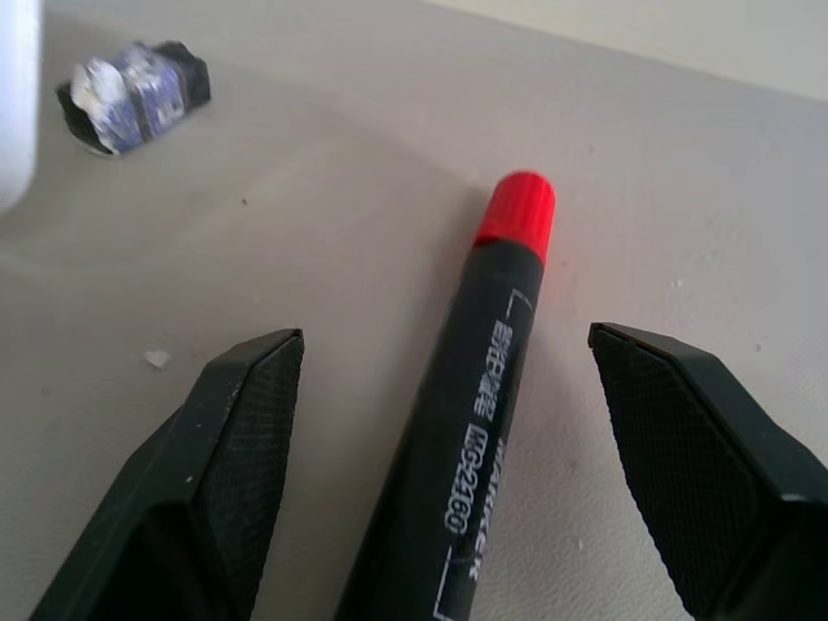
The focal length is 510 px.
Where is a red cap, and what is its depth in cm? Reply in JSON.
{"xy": [522, 206], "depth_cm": 12.5}
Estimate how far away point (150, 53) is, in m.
0.134
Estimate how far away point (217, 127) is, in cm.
15.4
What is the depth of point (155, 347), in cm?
10.7
